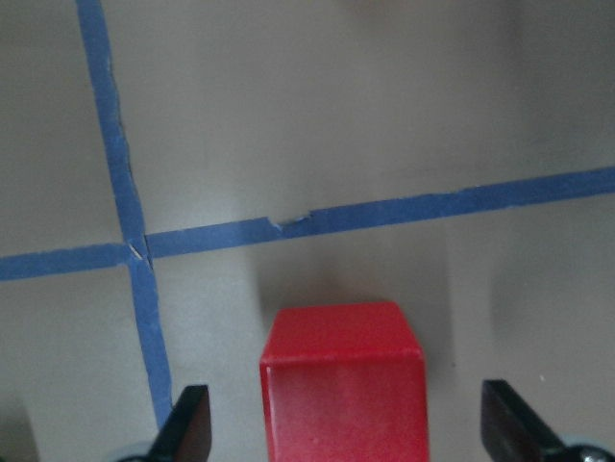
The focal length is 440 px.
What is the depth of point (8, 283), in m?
0.183
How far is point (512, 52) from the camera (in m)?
0.163
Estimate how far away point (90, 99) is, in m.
0.171
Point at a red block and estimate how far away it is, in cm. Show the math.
Pixel: (342, 366)
Opposite edges: (262, 388), (425, 381)
Apparent span = √((425 - 262)² + (388 - 381)²) = 163 px
True span ≈ 4.8 cm
Depth = focal length × true span / apparent span = 440 × 4.8 / 163 = 13.0 cm
